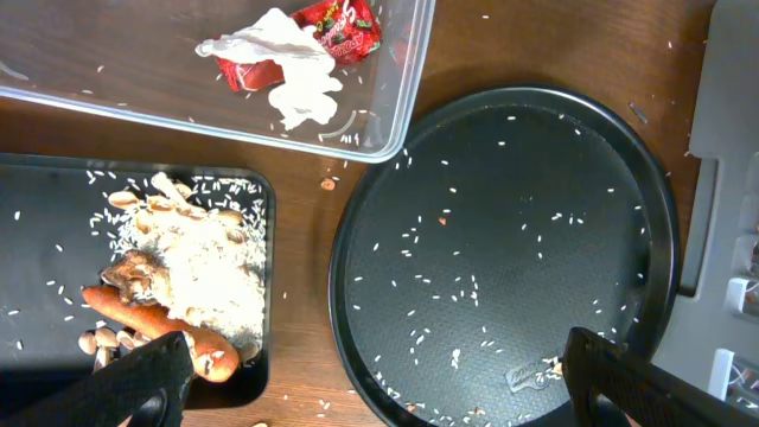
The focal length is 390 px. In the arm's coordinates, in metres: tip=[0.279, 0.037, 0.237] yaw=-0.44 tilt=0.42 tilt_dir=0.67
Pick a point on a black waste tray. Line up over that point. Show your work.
Black waste tray: pixel (71, 236)
Spot straight below the gripper: (323, 229)
Gap right in the image ~ -0.196 m
Gap up in the image ~ -0.004 m
Image right, in the arm's axes = (cos(yaw), sin(yaw)) = (cos(-0.44), sin(-0.44)) = (0.905, -0.426)
Image up, in the arm's axes = (-sin(yaw), cos(yaw)) = (0.426, 0.905)
Move = gap right * image right + gap up * image up = -0.196 * (0.905, -0.426) + (-0.004) * (0.426, 0.905) = (-0.179, 0.080) m
Target = tip + move = (0.279, 0.037) + (-0.179, 0.080) = (0.100, 0.117) m
Length of the move = sqrt((-0.179)**2 + 0.080**2) = 0.196 m
Lined up to begin with (within 0.02 m)? 0.196 >= 0.02, so no
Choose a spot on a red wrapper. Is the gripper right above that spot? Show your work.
Red wrapper: pixel (344, 23)
Spot straight below the gripper: (323, 229)
Gap right in the image ~ 0.014 m
Gap up in the image ~ 0.168 m
Image right, in the arm's axes = (cos(yaw), sin(yaw)) = (cos(-0.44), sin(-0.44)) = (0.905, -0.426)
Image up, in the arm's axes = (-sin(yaw), cos(yaw)) = (0.426, 0.905)
Move = gap right * image right + gap up * image up = 0.014 * (0.905, -0.426) + 0.168 * (0.426, 0.905) = (0.084, 0.146) m
Target = tip + move = (0.279, 0.037) + (0.084, 0.146) = (0.363, 0.183) m
Length of the move = sqrt(0.084**2 + 0.146**2) = 0.168 m
Lined up (within 0.02 m)? 0.168 >= 0.02, so no
